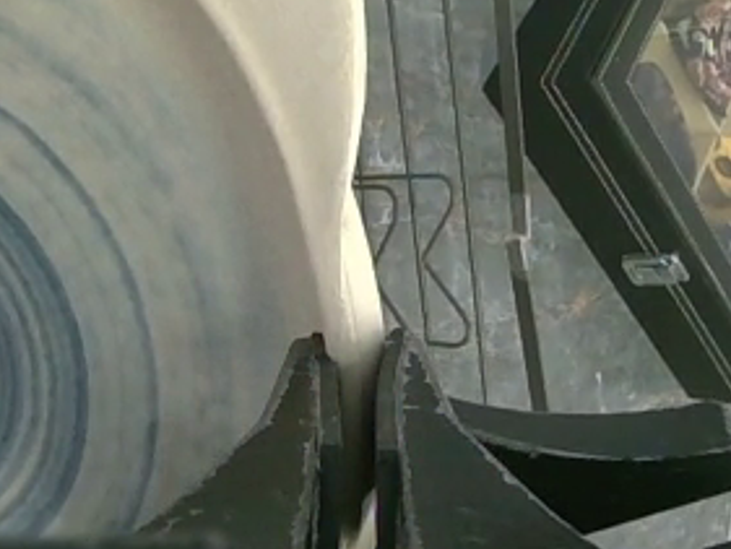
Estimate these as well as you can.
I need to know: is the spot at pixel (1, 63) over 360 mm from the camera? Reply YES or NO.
NO
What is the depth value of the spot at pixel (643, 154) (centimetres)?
60.0 cm
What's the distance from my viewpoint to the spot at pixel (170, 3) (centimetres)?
14.5 cm
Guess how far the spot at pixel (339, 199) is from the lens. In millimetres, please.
141 mm
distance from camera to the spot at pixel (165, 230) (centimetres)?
15.9 cm
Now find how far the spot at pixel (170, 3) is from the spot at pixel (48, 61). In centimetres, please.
2.5 cm
